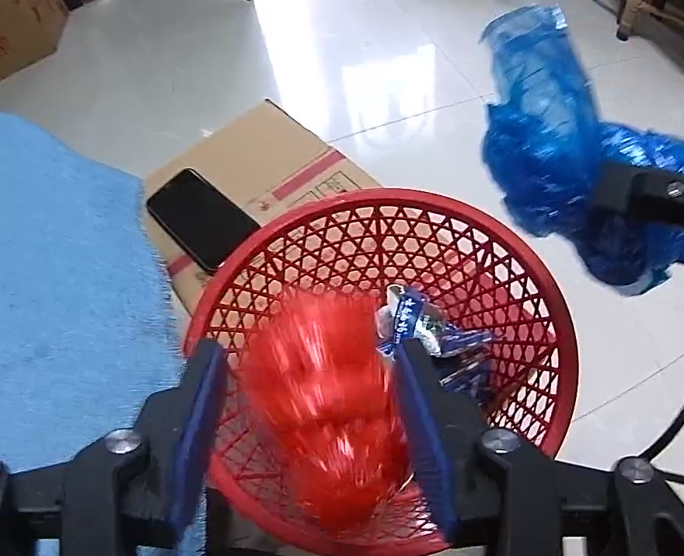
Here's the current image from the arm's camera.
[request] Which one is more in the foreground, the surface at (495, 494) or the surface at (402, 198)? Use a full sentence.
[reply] Measured from the camera, the closer of the surface at (495, 494) and the surface at (402, 198) is the surface at (495, 494).
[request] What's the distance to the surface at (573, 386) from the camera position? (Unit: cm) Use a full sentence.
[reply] The surface at (573, 386) lies at roughly 25.7 centimetres from the camera.
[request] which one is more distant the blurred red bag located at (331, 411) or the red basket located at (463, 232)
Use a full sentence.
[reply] Comparing the blurred red bag located at (331, 411) with the red basket located at (463, 232), the object at greater depth is the red basket.
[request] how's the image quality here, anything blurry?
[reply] it's brightly lit with shiny reflections on the floor, and there's some motion blur in the middle of the shot.
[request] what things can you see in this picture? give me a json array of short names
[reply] ["red basket", "red plastic bag", "blue plastic bag", "black phone", "flattened cardboard", "blue cloth", "blue and white wrappers", "gripper", "tiled floor"]
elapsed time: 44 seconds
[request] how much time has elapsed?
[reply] 44 seconds
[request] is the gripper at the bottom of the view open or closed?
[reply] it's open
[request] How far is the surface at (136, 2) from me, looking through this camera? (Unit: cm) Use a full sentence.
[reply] Looking through the camera, the surface at (136, 2) is about 177.9 centimetres away.
